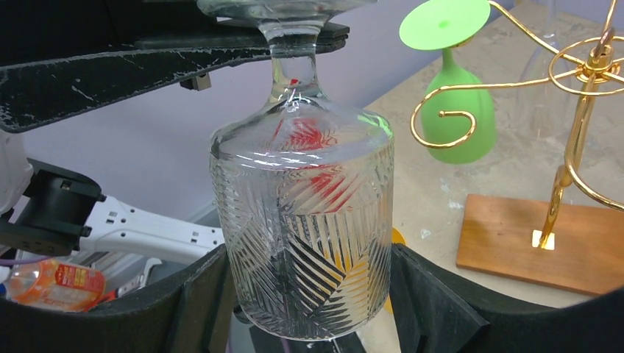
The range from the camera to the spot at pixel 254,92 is 645 mm.
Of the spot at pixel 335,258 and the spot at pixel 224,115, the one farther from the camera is the spot at pixel 224,115.
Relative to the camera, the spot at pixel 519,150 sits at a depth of 543 mm.
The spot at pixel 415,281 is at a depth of 116 mm.
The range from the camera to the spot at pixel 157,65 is 116 mm.
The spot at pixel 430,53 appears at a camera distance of 750 mm.
